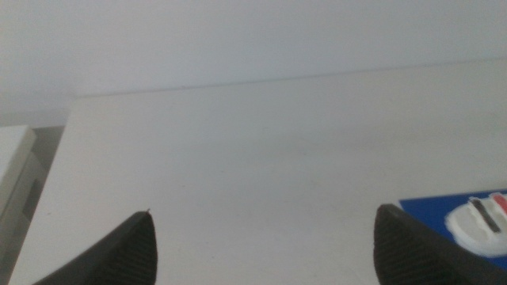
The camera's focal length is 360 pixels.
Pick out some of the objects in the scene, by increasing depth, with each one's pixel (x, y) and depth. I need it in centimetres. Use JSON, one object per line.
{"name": "black marker", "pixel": [477, 203], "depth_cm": 37.9}
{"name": "blue mat", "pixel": [432, 211], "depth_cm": 40.5}

